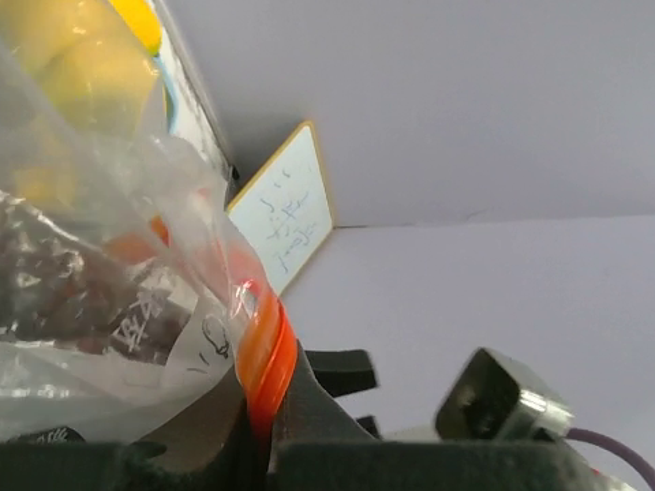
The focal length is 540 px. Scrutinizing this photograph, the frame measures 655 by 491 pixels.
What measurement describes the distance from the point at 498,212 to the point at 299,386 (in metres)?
0.96

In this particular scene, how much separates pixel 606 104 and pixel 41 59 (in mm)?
737

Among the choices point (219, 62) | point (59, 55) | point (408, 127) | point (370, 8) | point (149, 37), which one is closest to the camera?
point (59, 55)

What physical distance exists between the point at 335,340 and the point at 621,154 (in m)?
0.55

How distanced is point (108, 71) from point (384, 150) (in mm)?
625

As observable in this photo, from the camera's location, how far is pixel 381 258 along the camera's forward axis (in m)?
1.03

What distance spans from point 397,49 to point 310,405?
696 millimetres

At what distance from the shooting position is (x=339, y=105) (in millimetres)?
809

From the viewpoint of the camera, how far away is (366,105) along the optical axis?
80.6 cm

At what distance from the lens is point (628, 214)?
3.223 feet

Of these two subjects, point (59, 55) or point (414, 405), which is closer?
point (59, 55)

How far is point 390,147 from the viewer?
0.88 meters

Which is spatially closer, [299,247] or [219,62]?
[219,62]

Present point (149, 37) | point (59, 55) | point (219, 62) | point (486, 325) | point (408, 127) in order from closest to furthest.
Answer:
point (59, 55) → point (149, 37) → point (219, 62) → point (408, 127) → point (486, 325)

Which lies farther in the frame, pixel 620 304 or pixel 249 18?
pixel 620 304

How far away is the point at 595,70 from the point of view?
0.73 metres

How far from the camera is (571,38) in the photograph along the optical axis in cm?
69.2

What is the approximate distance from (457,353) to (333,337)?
0.22 meters

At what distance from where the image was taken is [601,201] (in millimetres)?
955

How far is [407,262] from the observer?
1.02 metres

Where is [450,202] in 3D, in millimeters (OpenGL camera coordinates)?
(222, 76, -989)

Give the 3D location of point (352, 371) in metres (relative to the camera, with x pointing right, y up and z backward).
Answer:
(0.010, -0.053, -0.222)

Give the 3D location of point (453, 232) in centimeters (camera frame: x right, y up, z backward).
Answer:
(23.8, 2.3, -103.5)
